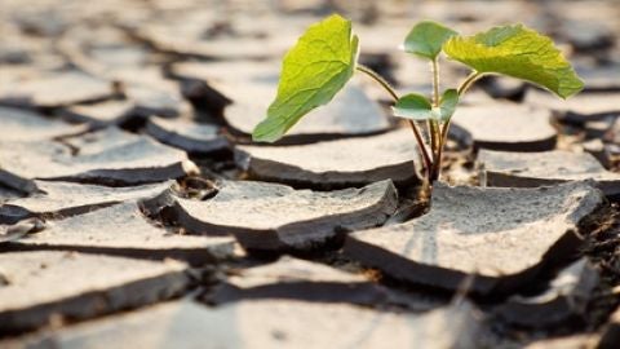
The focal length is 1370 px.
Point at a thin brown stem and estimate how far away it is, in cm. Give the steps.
Location: (411, 122)
Opposite edges: (362, 65), (432, 167)
Size in the image = sqrt((432 - 362)**2 + (167 - 65)**2) = 124 px
Physical size ~ 4.3 cm
Distance = focal length * physical size / size in the image = 1370 * 4.3 / 124 = 47.5 cm
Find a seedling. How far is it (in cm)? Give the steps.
Location: (426, 43)
Opposite edges: (279, 87), (568, 63)
Size in the image = sqrt((568 - 279)**2 + (87 - 63)**2) = 290 px
Physical size ~ 9.6 cm
Distance = focal length * physical size / size in the image = 1370 * 9.6 / 290 = 45.4 cm
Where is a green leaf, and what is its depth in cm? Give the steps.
Location: (517, 57)
Opposite edges: (450, 39), (583, 83)
Size in the image = sqrt((583 - 450)**2 + (83 - 39)**2) = 140 px
Physical size ~ 4.6 cm
Distance = focal length * physical size / size in the image = 1370 * 4.6 / 140 = 45.0 cm
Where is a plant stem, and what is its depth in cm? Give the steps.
Location: (434, 123)
Opposite edges: (434, 180), (435, 57)
Size in the image = sqrt((435 - 434)**2 + (180 - 57)**2) = 123 px
Physical size ~ 4.3 cm
Distance = focal length * physical size / size in the image = 1370 * 4.3 / 123 = 47.9 cm
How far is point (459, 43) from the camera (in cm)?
44.3
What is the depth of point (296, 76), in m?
0.453
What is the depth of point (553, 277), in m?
0.399
